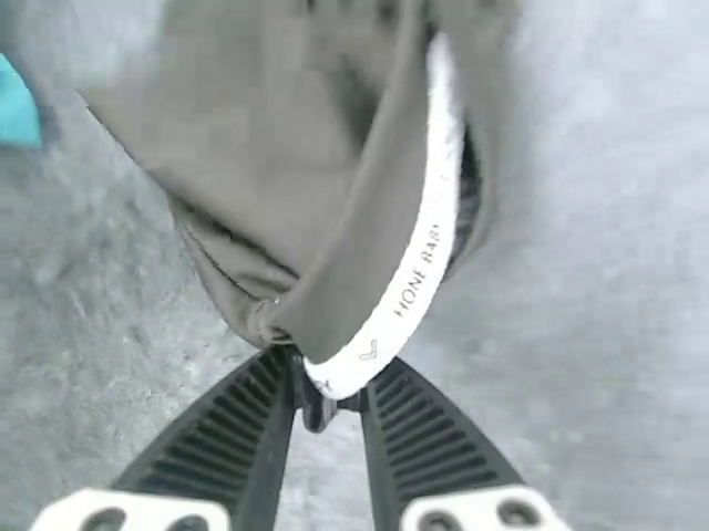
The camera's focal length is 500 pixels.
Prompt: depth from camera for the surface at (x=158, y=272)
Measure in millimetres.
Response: 207 mm

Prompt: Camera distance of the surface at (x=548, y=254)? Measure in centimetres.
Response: 22.1 cm

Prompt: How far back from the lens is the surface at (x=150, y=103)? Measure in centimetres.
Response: 19.3 cm

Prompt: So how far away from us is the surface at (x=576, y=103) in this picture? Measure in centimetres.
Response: 22.2 cm

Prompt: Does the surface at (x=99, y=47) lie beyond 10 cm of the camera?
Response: Yes

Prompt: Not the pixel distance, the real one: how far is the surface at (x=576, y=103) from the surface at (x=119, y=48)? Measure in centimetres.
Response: 19.5 cm

